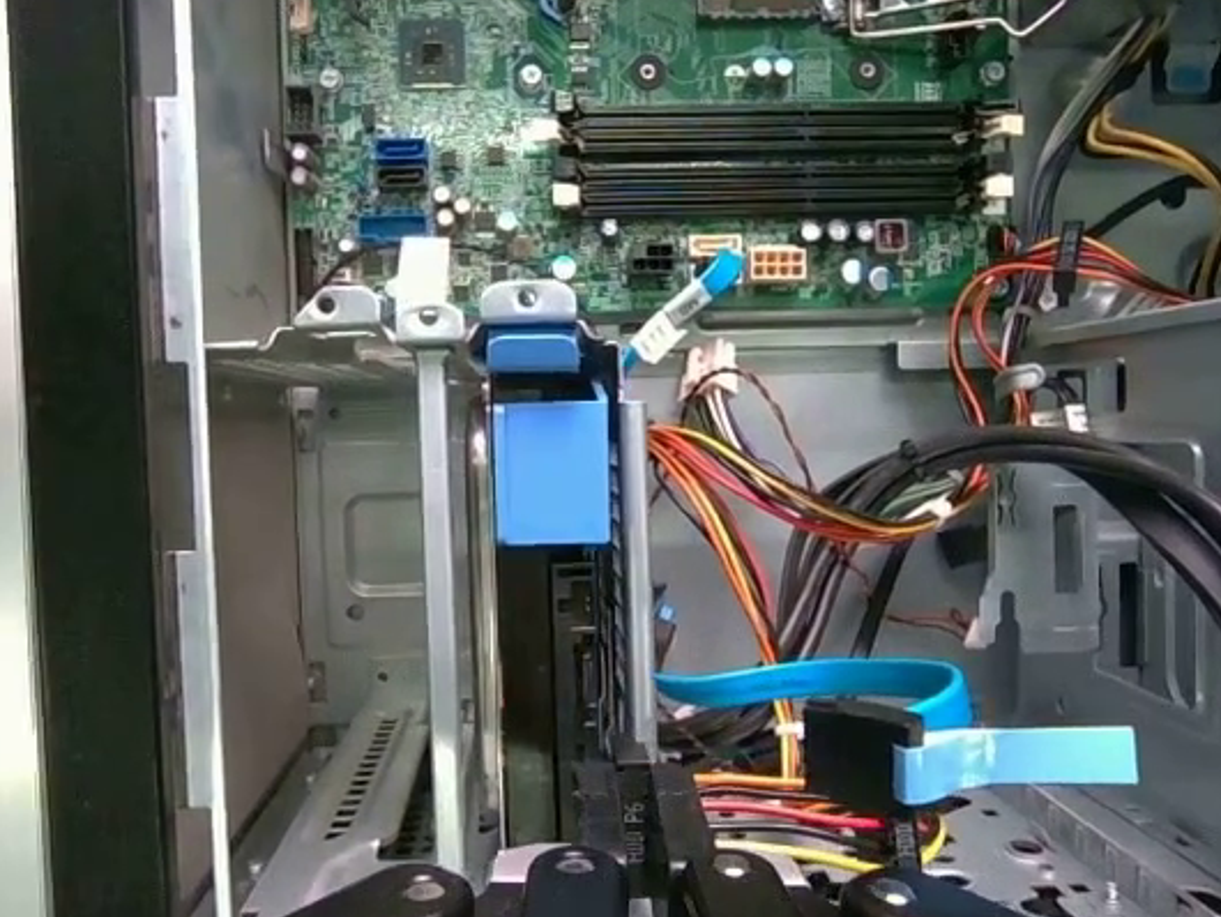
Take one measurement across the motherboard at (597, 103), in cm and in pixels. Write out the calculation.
Physical size ~ 23.8 cm
Edge pixels: (286, 103), (1003, 103)
Apparent size = 1003 - 286 = 717 px
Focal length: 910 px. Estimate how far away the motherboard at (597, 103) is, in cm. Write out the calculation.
Depth = focal length * physical size / apparent size = 910 * 23.8 / 717 = 30.2 cm
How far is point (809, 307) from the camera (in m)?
0.315
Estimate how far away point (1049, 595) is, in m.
0.276
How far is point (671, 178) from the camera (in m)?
0.305
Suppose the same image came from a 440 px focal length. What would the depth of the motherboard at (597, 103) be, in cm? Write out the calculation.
Depth = focal length * physical size / apparent size = 440 * 23.8 / 717 = 14.6 cm
